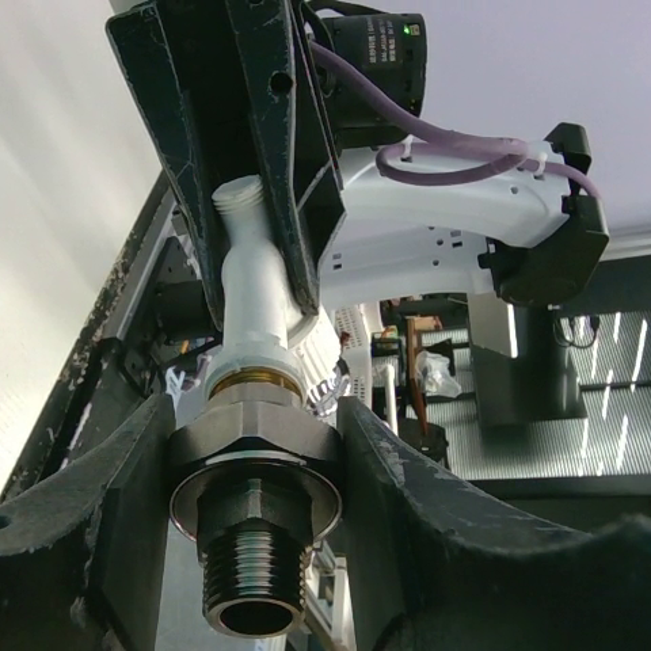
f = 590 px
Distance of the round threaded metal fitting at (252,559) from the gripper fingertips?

4.8 cm

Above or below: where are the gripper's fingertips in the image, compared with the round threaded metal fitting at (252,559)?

above

